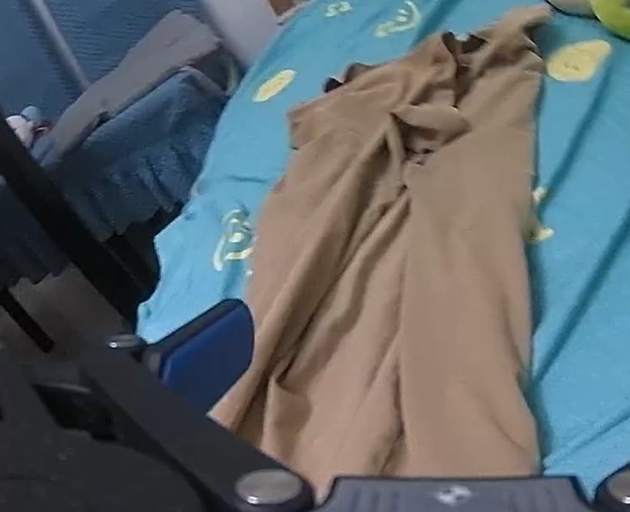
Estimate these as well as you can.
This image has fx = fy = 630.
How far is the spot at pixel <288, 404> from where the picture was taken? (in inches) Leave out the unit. 15.1
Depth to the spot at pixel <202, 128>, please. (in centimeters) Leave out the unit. 117.2
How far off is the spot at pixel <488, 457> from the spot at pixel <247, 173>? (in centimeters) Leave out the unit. 48.7
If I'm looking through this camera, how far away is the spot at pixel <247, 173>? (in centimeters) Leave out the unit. 70.2
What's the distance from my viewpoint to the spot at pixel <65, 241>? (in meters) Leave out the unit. 1.008
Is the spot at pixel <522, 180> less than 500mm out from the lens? yes
